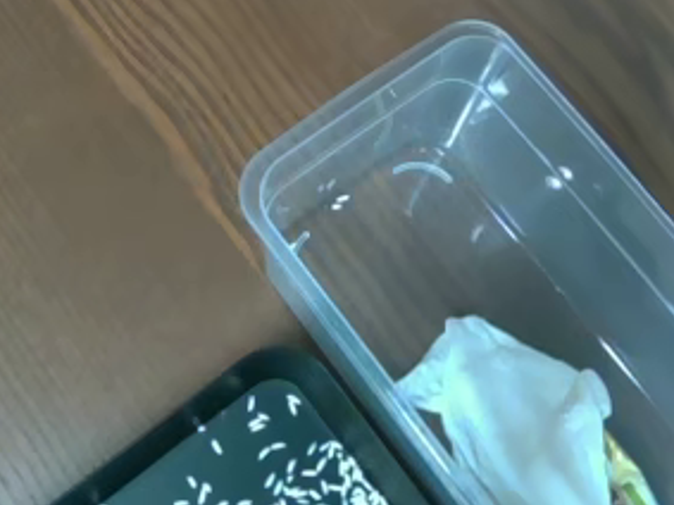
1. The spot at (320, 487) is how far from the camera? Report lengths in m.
~0.36 m.
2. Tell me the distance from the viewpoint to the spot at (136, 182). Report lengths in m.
~0.38 m.
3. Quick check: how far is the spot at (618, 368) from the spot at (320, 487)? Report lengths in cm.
~16 cm.
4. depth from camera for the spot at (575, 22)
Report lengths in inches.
~18 in.
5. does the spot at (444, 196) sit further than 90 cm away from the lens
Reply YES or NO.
NO.
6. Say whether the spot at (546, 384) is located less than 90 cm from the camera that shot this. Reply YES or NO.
YES.
